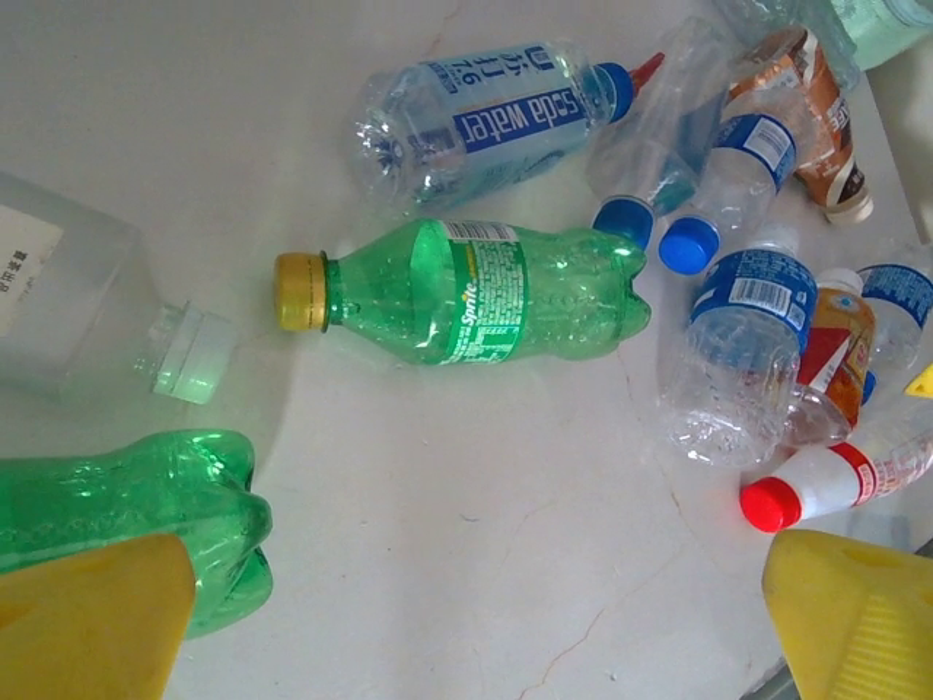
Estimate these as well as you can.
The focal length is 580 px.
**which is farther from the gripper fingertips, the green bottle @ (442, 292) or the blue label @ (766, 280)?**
The blue label.

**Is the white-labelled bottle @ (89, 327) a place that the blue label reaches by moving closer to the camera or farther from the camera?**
Closer.

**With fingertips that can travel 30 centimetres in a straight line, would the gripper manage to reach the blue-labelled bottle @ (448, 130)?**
Yes.

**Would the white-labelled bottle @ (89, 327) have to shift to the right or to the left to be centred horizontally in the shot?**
Right.

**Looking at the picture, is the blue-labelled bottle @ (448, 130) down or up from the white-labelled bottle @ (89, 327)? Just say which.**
Up.

